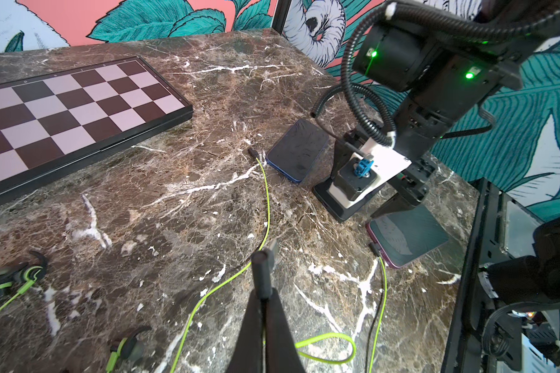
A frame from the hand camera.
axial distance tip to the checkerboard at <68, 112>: 20.8 cm
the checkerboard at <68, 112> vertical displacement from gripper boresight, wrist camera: 4.0 cm up
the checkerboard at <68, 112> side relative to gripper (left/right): Left
